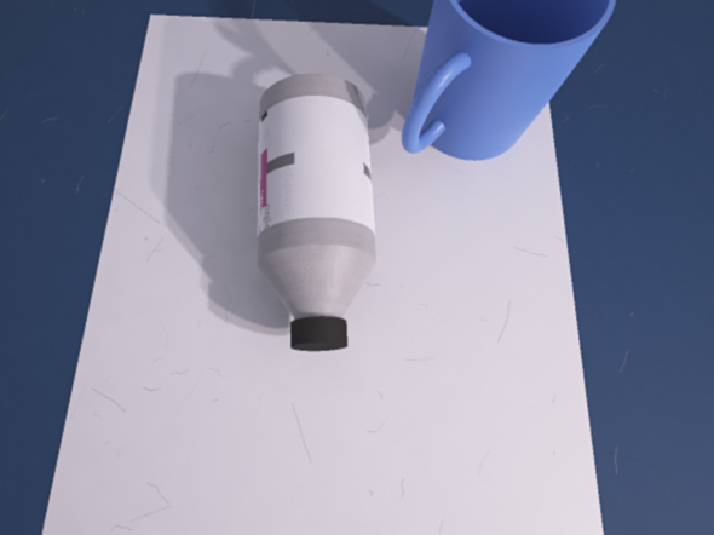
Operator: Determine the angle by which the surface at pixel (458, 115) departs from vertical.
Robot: 2°
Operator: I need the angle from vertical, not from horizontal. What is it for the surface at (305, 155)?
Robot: 82°
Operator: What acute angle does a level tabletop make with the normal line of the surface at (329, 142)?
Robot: 75°
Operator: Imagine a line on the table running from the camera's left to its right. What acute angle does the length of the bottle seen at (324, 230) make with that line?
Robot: 87°
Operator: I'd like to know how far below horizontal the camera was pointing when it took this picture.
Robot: 72°
